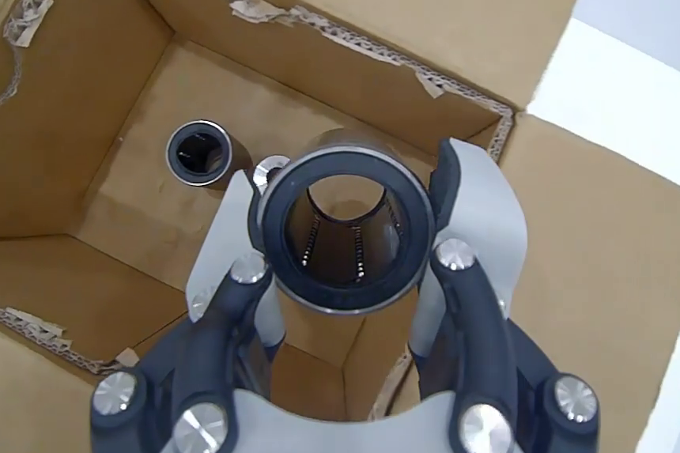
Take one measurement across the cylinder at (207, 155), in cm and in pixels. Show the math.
Physical size ≈ 5.0 cm
Edges: (182, 181), (229, 134)
Apparent size = √((229 - 182)² + (181 - 134)²) = 66 px
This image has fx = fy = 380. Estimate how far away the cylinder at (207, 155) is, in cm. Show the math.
Distance = focal length · physical size / apparent size = 380 · 5.0 / 66 = 28.8 cm
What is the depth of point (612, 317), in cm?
19.8
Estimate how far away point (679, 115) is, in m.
0.400
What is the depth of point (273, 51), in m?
0.295
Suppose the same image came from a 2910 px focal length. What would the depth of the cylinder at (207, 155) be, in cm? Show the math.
Distance = focal length · physical size / apparent size = 2910 · 5.0 / 66 = 220.5 cm
